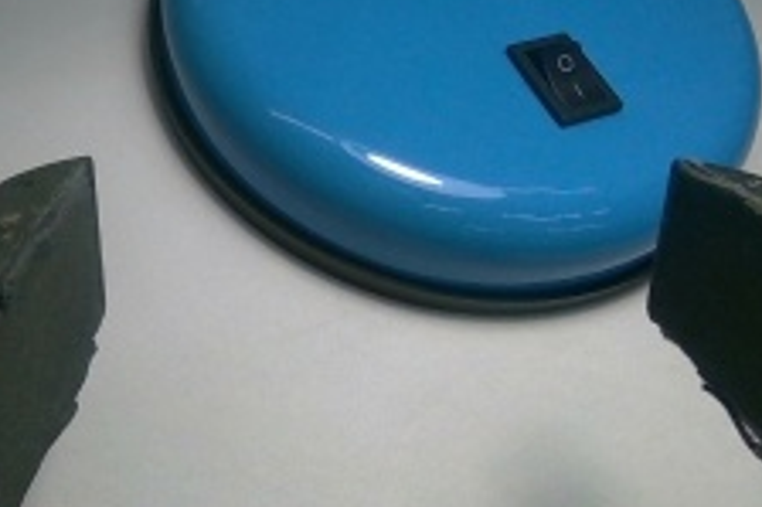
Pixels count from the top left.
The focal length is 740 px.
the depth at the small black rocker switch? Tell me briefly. About 148mm.
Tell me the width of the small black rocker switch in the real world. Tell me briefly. 20mm or so.
